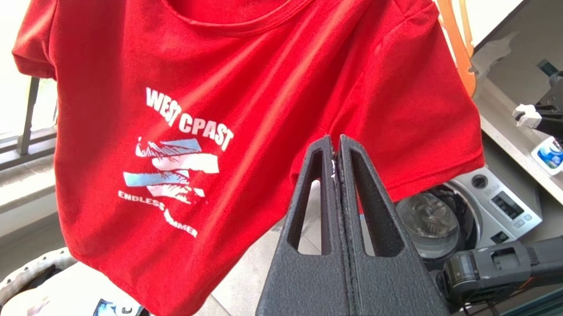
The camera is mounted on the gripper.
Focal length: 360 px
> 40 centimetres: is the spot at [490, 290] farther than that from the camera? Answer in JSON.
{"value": true}
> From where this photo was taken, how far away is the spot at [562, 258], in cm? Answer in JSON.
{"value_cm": 53.1}
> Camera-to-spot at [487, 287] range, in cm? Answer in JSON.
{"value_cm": 57.4}
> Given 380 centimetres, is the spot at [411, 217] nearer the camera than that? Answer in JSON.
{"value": true}
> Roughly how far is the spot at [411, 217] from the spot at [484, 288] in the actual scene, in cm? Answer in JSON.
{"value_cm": 107.5}
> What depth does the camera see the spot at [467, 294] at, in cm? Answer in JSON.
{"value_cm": 59.8}
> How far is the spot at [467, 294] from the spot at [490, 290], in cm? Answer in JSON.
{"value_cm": 3.7}
